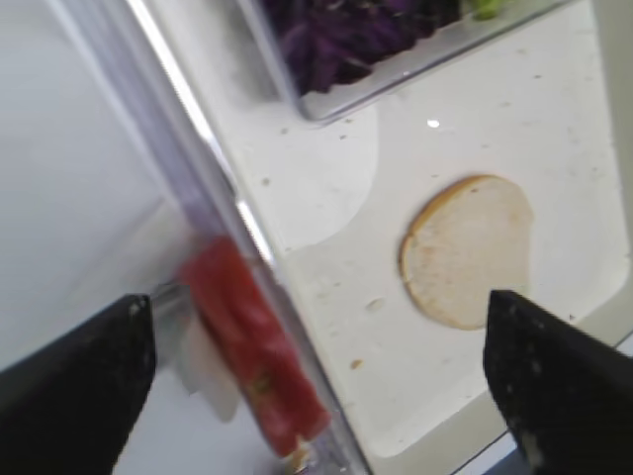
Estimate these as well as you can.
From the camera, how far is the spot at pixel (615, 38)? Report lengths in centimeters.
~28.2cm
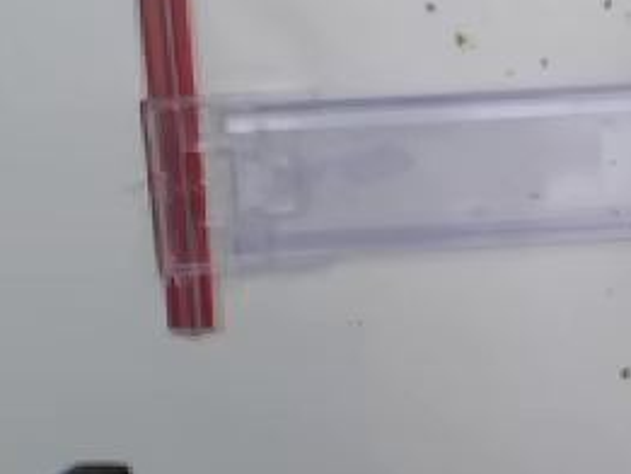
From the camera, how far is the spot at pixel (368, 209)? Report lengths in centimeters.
~26.2cm
